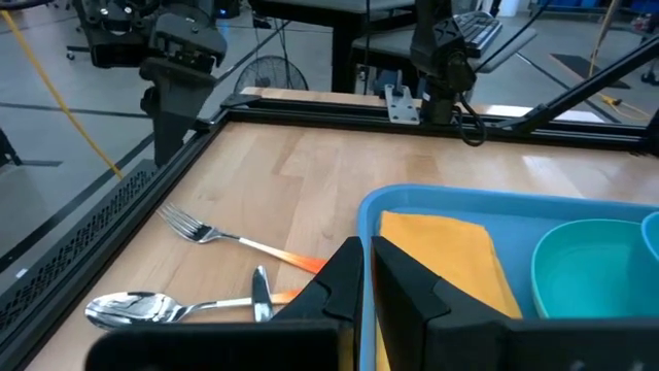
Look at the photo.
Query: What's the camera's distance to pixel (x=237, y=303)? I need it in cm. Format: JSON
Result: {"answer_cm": 28.0}
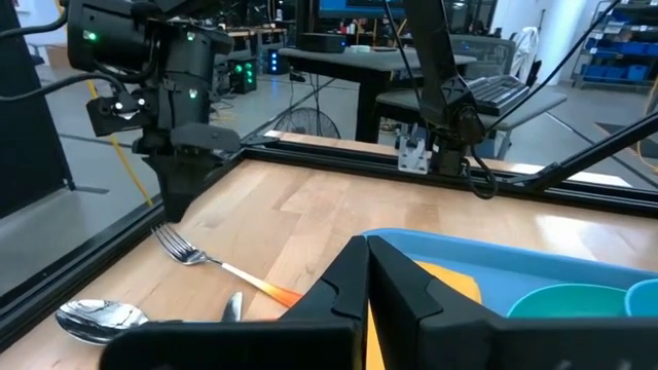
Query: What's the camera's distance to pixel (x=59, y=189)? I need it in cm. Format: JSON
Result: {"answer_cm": 206.4}
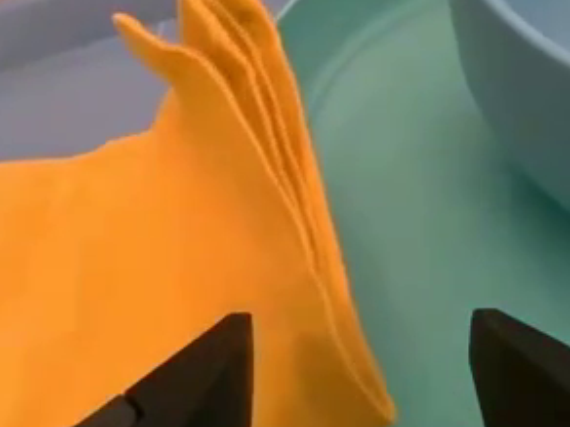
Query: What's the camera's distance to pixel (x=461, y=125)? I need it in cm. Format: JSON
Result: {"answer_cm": 20.7}
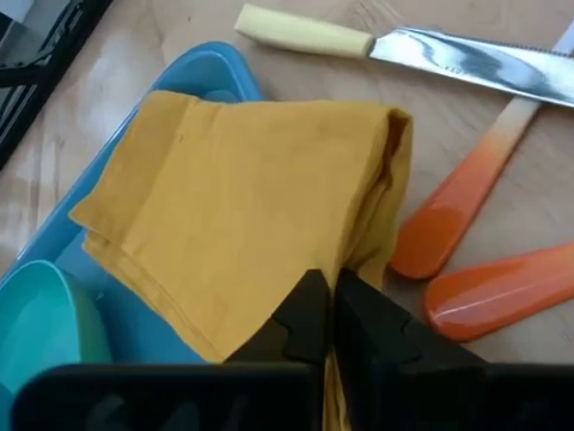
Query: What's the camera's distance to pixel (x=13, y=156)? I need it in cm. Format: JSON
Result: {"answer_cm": 58.0}
